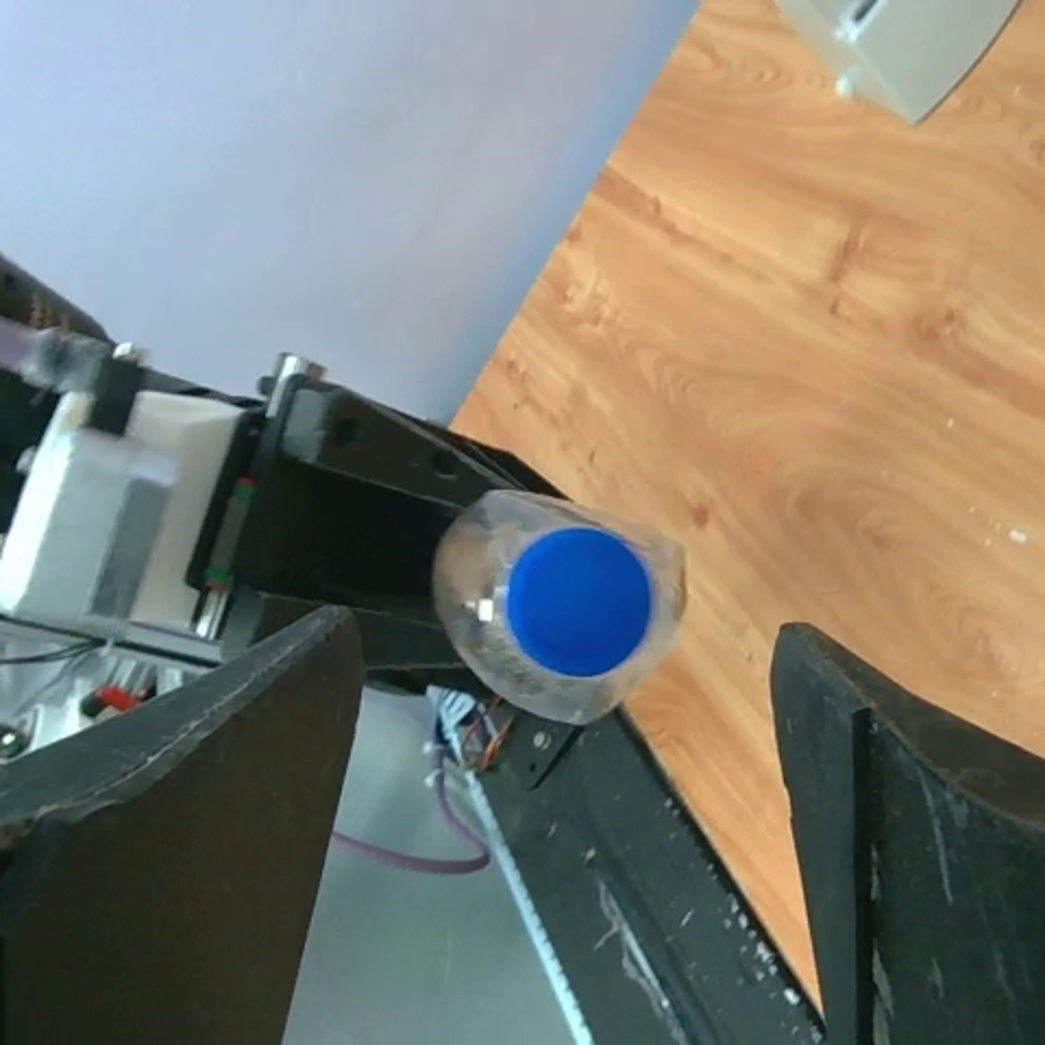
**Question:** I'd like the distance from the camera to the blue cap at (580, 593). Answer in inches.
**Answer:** 7 in.

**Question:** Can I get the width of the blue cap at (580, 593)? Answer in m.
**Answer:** 0.03 m.

